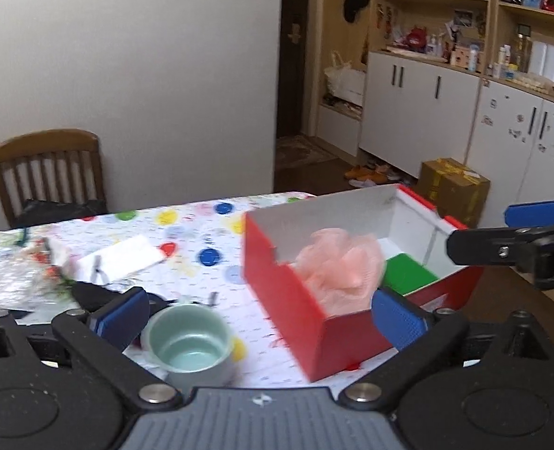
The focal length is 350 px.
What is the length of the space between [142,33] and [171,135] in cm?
40.9

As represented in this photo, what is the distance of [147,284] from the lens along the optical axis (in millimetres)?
485

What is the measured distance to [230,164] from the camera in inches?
57.55

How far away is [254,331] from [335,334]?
0.137m

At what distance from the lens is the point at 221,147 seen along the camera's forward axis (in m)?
1.403

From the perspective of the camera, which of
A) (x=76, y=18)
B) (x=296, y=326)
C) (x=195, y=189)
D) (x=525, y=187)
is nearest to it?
(x=296, y=326)

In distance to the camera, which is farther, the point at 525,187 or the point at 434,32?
the point at 434,32

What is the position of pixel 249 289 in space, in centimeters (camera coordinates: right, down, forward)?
(-3.8, 9.3, 49.6)

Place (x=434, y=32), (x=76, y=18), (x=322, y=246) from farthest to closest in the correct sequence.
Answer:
(x=434, y=32) > (x=76, y=18) > (x=322, y=246)

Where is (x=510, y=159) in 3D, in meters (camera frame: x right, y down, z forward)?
(1.306, -0.345, 1.620)

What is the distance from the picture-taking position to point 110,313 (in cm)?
10.5

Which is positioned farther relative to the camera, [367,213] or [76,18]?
[76,18]

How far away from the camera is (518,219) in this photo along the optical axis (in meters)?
0.227

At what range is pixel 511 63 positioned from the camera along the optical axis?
159.9cm

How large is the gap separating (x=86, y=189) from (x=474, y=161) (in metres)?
2.027

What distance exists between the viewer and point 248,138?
4.736ft

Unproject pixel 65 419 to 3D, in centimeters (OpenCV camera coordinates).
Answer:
(-3.6, 3.5, 4.6)

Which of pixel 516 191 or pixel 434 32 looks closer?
pixel 516 191

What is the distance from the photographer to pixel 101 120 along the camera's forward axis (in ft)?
3.658

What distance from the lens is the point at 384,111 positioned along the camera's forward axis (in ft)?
7.976

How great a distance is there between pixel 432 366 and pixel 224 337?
0.984ft

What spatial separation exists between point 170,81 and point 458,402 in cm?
131.6
